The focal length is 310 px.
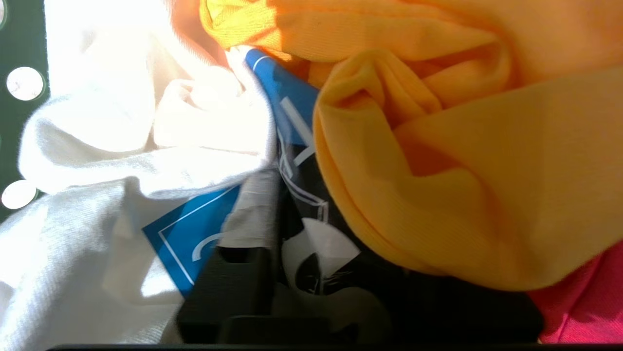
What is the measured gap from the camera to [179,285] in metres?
0.107

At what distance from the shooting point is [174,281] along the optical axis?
10.7 centimetres

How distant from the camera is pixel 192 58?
0.120 meters

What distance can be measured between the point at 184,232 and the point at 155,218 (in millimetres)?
14

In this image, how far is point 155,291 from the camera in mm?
108

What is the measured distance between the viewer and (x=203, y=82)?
0.119 metres

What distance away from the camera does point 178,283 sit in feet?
0.350

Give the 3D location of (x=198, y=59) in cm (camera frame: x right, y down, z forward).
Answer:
(-4.4, -4.4, 12.0)

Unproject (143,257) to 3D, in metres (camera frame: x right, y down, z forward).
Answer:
(-0.061, 0.030, 0.112)

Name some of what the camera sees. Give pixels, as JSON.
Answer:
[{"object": "clothes", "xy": [437, 160]}, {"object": "white garment", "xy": [98, 194]}]

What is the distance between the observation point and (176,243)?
112 millimetres

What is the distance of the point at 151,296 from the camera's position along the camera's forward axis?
0.351 feet
